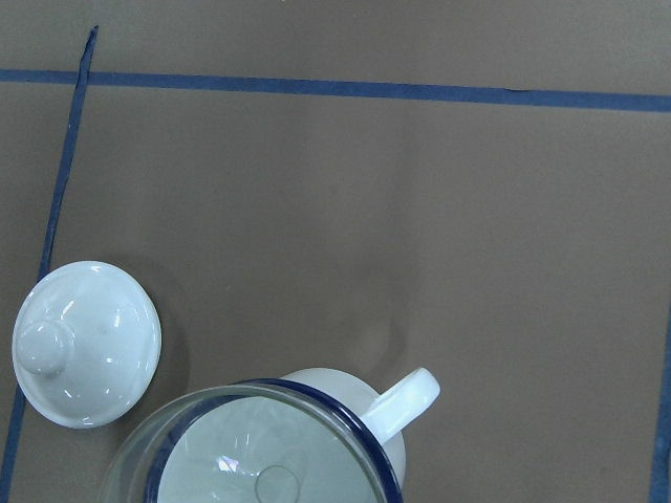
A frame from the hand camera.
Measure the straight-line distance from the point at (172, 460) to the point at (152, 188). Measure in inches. It comes to 7.6 in.
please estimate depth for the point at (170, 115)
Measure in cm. 33.8 cm from the camera.
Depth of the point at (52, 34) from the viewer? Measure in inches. Its depth is about 14.4 in.
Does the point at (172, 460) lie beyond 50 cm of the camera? no
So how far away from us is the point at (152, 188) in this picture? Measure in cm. Roughly 33.5 cm.
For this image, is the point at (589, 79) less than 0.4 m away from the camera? yes
